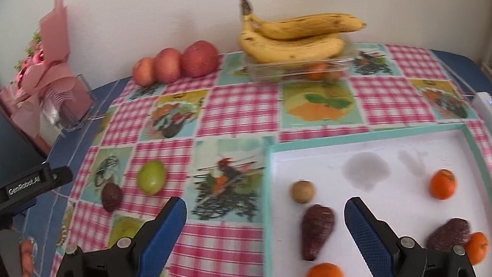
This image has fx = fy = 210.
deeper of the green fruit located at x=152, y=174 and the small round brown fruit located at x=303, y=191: green fruit
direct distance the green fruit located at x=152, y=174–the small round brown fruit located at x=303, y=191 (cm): 19
